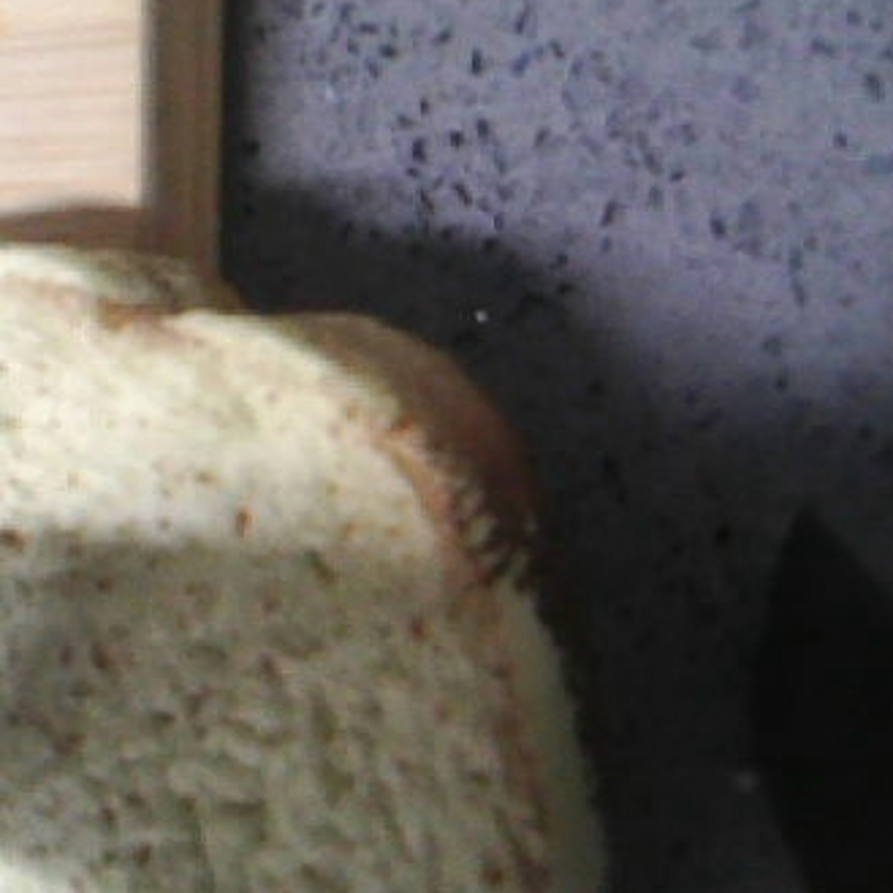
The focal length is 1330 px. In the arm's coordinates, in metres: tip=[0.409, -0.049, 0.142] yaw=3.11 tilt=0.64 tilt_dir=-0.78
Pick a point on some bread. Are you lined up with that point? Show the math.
Bread: pixel (172, 590)
Where the gripper would land, going straight down: (329, 677)
Error right in the image ≈ -0.015 m
Error up in the image ≈ 0.008 m
Image right, in the arm's axes = (cos(yaw), sin(yaw)) = (cos(3.11), sin(3.11)) = (-1.000, 0.032)
Image up, in the arm's axes = (-sin(yaw), cos(yaw)) = (-0.032, -1.000)
Move = error right × image right + error up × image up = -0.015 × (-1.000, 0.032) + 0.008 × (-0.032, -1.000) = (0.015, -0.008) m
Target = tip + move = (0.409, -0.049) + (0.015, -0.008) = (0.424, -0.057) m
Length of the move = √(0.015² + (-0.008)²) = 0.017 m
Lined up (within 0.02 m)? 0.017 < 0.02, so yes
